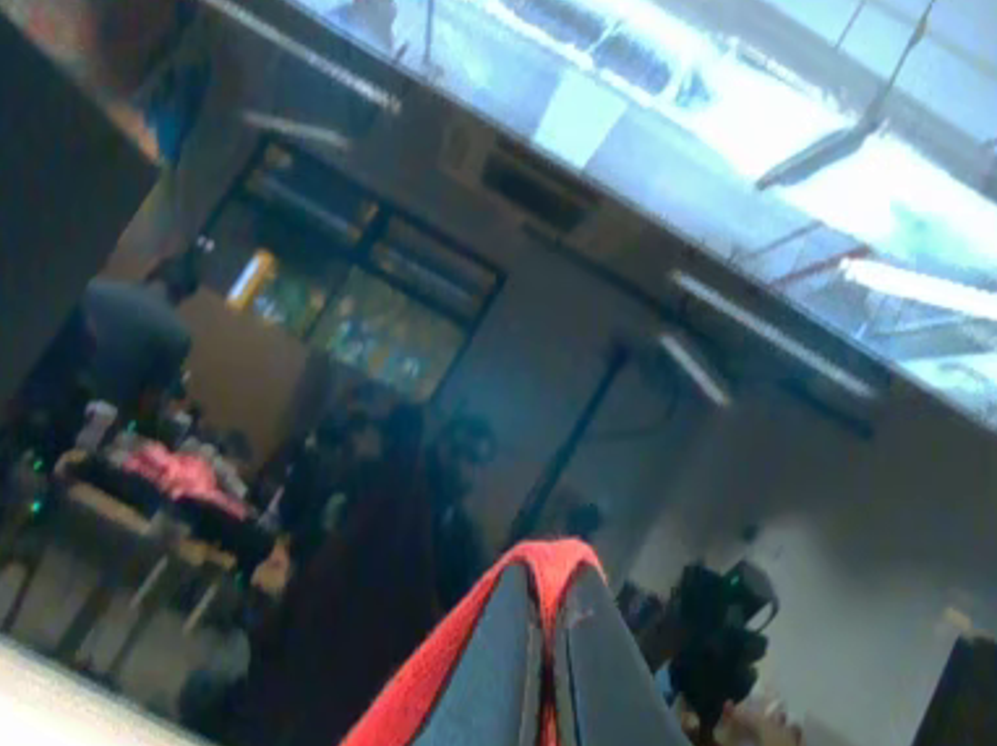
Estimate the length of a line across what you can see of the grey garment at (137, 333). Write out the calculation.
True size ≈ 6.9 cm
Opposite edges: (131, 286), (145, 389)
Size in the image = √((145 - 131)² + (389 - 286)²) = 104 px
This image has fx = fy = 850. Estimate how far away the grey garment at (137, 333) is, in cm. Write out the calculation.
Depth = focal length × true size / size in the image = 850 × 6.9 / 104 = 56.4 cm
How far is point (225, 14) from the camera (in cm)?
61.1
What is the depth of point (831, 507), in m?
0.611
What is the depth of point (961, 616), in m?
0.613
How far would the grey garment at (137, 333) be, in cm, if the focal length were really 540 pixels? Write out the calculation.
Depth = focal length × true size / size in the image = 540 × 6.9 / 104 = 35.8 cm
